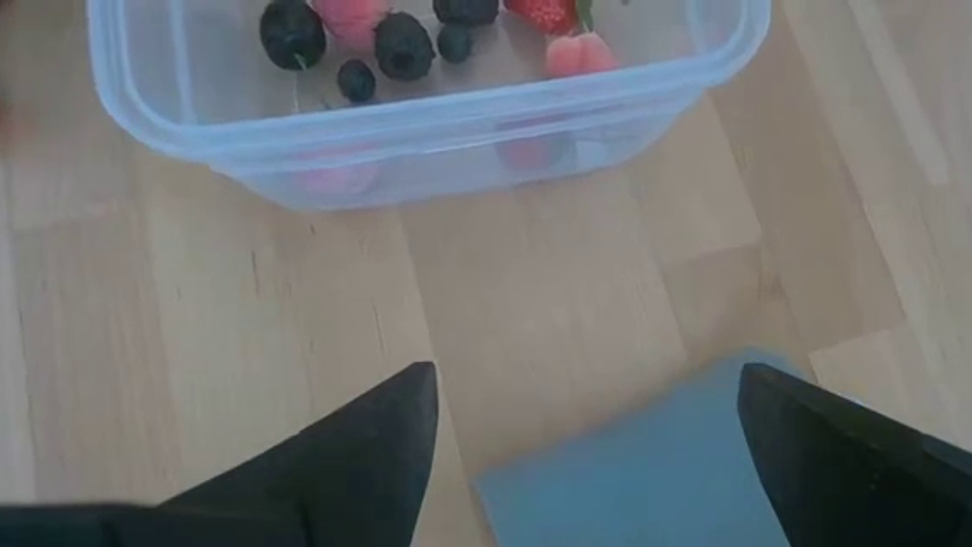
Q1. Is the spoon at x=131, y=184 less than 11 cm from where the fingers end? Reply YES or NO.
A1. no spoon in view

Q2. Robot, how far forward along the gripper's pointing direction is the tupperware at x=420, y=120 from your fingertips in cm? No need to be exact.
A2. 5 cm

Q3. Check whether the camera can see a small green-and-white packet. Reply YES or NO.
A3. NO

